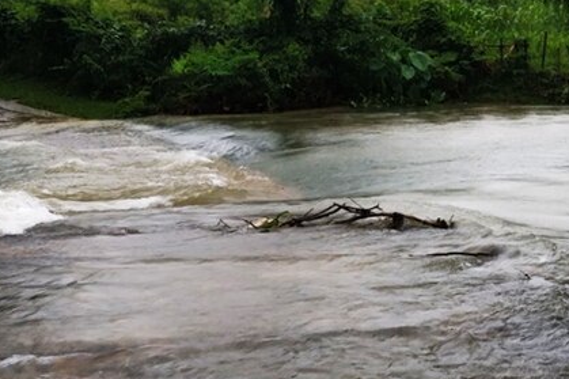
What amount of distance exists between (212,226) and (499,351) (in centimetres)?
382

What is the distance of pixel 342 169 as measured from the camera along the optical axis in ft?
42.1

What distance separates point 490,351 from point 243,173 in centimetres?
813

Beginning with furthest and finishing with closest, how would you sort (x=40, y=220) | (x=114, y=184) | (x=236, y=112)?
(x=236, y=112) > (x=114, y=184) > (x=40, y=220)

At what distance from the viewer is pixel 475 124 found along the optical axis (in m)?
18.1

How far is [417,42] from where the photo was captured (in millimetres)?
23390

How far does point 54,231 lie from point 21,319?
281 centimetres

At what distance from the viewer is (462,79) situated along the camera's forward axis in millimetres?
22599

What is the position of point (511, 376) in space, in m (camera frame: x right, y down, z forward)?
(1.13, 0.94, 4.76)

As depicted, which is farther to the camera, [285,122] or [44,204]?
[285,122]

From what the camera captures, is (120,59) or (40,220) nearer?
(40,220)

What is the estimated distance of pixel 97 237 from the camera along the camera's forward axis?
778 centimetres

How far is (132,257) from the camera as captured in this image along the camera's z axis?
6.99 m

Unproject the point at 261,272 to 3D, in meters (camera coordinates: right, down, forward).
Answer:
(-0.16, 0.58, 6.54)

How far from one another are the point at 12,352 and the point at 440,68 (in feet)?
61.1

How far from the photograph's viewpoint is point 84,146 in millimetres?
15288

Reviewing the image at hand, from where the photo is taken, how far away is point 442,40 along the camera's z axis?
23.2 meters

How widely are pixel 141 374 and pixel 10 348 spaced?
0.85 meters

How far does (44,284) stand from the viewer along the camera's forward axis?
6.15 meters

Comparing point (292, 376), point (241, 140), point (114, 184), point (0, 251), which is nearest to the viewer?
point (292, 376)

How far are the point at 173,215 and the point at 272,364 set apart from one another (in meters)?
4.53

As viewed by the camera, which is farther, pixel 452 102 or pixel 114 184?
pixel 452 102

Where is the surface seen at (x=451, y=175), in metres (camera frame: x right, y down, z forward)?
(2.11, -0.17, 12.07)
